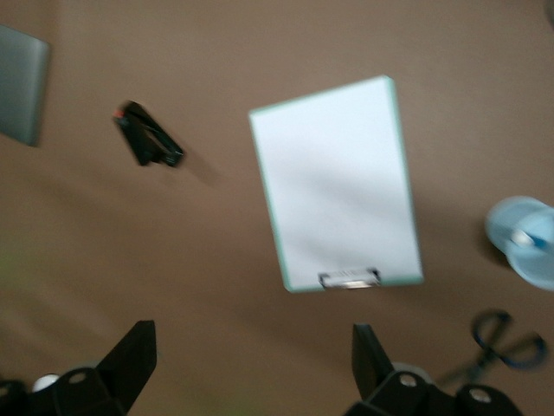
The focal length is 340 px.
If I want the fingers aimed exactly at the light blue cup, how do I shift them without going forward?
Right: 0.292 m and up: 0.018 m.
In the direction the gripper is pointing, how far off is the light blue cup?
About 0.221 m.
